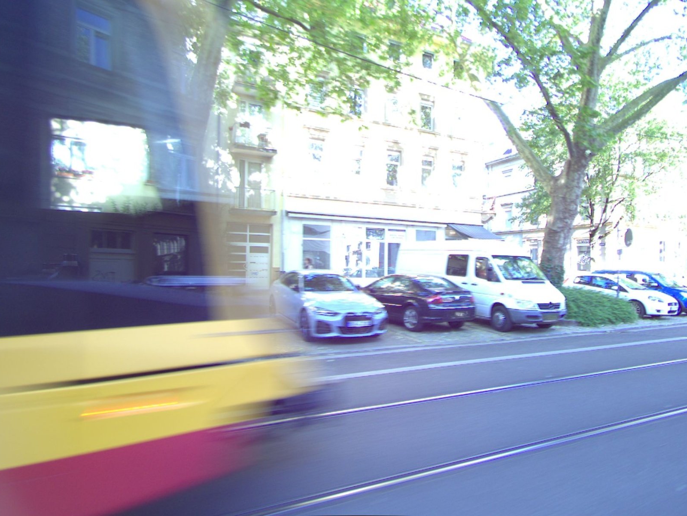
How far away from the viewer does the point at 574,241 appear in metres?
35.9

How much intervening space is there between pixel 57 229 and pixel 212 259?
611 millimetres

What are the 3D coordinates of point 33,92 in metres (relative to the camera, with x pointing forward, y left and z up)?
(1.75, 1.23, 0.63)

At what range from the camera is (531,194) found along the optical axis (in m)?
33.1

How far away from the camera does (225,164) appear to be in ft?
6.93

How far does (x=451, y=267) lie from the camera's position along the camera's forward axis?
52.2 ft

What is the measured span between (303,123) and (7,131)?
1357 millimetres

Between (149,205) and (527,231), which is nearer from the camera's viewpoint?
(149,205)

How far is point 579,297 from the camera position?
42.7 feet

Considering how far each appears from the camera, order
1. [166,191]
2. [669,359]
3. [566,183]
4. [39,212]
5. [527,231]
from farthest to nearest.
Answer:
1. [527,231]
2. [566,183]
3. [669,359]
4. [166,191]
5. [39,212]

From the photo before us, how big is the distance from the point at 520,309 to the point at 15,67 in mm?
10915

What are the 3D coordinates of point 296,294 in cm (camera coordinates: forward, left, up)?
(231, 26, -19)

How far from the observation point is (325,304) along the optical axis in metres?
2.39

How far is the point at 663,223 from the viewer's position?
118 feet

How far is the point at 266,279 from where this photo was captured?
2242mm

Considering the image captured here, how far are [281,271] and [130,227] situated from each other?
0.77m

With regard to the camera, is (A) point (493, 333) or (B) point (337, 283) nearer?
(B) point (337, 283)

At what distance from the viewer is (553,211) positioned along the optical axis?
46.2 feet

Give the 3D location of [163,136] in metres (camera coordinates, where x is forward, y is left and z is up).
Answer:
(1.92, 0.79, 0.52)

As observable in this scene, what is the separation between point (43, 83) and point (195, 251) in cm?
84

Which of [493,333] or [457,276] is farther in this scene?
[457,276]

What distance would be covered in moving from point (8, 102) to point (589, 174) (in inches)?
1283

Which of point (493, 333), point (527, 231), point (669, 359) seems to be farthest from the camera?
point (527, 231)
